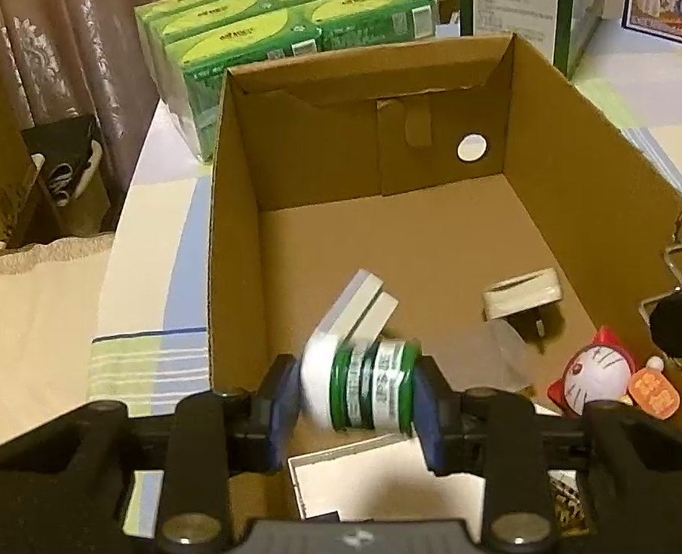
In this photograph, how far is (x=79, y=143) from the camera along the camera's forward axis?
4.732ft

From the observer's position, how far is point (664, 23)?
0.626 m

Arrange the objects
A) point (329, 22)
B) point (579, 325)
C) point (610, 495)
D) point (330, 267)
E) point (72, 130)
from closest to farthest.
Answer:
point (610, 495), point (579, 325), point (330, 267), point (329, 22), point (72, 130)

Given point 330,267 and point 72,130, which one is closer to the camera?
point 330,267

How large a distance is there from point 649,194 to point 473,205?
19.0cm

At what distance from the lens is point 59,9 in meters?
1.344

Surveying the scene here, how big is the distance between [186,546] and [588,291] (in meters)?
0.335

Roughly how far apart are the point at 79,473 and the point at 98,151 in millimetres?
1607

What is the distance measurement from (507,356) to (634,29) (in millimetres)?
609

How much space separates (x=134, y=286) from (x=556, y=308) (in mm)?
304

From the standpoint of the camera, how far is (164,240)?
1.450 feet

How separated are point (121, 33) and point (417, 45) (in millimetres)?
1351

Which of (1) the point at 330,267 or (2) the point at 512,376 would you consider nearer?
(2) the point at 512,376

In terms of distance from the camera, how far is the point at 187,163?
0.516m

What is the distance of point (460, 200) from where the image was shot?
441mm

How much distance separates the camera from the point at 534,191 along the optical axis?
40.2 cm

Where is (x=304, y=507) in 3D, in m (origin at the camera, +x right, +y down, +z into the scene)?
(-0.018, 0.109, 0.250)

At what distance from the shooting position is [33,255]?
0.873 m

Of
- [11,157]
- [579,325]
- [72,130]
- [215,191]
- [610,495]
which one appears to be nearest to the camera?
[610,495]

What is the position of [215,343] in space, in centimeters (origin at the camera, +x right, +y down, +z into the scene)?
(-4.6, 2.5, 20.2)

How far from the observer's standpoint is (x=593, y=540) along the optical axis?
57 mm

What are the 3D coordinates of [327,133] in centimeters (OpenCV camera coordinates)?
(-1.1, -10.6, 40.7)

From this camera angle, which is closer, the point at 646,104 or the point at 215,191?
the point at 215,191
